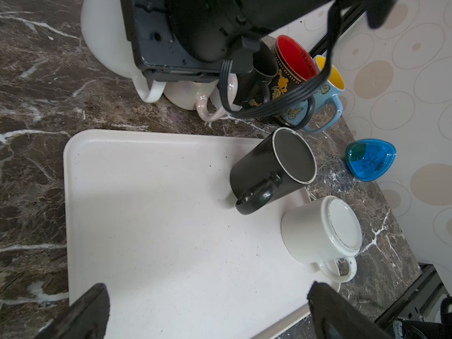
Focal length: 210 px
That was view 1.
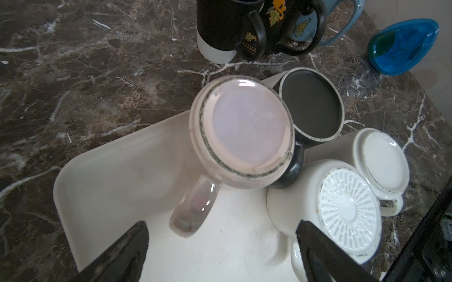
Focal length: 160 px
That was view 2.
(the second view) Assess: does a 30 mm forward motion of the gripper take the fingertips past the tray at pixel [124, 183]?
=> no
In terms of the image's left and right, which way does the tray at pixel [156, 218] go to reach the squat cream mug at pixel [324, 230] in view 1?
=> right
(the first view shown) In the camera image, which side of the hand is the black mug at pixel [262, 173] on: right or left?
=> right
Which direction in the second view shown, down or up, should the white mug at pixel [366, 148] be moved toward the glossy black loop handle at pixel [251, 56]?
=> up
